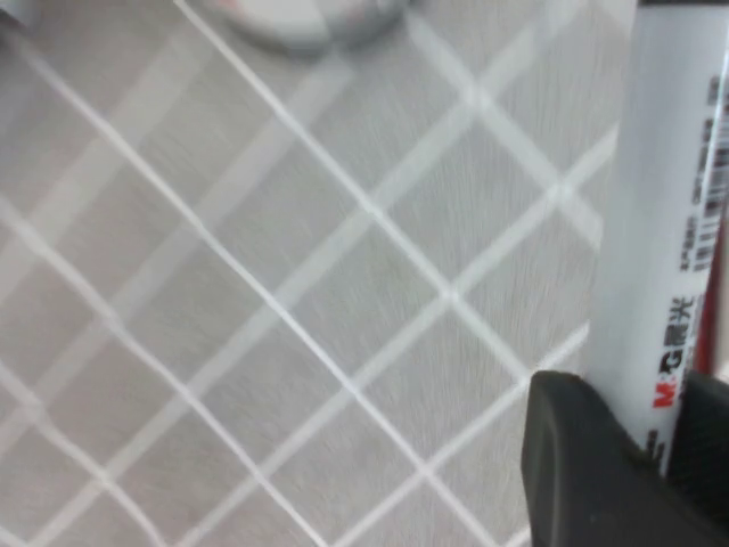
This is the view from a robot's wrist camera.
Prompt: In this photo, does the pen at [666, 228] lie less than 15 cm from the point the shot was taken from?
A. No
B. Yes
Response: B

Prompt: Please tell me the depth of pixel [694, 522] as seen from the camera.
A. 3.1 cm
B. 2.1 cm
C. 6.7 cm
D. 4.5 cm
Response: C

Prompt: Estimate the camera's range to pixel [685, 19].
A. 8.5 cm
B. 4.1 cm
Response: A

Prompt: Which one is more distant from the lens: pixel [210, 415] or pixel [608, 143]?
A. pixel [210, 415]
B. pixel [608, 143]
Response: A

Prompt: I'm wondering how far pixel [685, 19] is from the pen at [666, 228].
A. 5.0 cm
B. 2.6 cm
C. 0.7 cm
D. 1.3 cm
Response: B

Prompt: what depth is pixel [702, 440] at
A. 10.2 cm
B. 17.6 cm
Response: A

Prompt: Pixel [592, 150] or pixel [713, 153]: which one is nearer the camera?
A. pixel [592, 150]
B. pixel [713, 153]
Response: B

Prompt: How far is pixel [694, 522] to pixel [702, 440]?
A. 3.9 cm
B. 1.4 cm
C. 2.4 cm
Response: A

